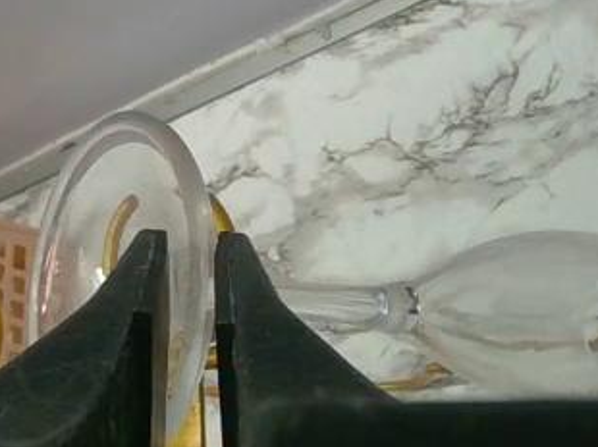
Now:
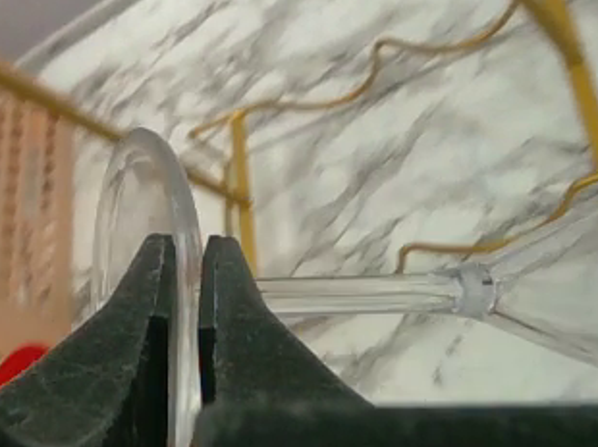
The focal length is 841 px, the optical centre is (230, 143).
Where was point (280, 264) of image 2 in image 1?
out of view
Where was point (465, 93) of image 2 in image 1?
hidden
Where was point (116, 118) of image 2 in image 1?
hidden
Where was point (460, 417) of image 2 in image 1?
on the gripper
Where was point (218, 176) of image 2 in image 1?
hidden
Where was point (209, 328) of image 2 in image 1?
on the gripper
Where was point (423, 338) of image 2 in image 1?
out of view
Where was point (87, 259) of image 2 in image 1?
out of view
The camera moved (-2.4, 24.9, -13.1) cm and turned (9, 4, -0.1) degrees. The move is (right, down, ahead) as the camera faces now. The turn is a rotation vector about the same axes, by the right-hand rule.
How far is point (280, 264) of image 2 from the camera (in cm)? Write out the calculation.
Same point in image 1: out of view, so can't triangulate
Depth by eye ≈ 59.5 cm
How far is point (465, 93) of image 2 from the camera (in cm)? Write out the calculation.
Same point in image 1: hidden, so can't triangulate
Depth by eye ≈ 55.2 cm
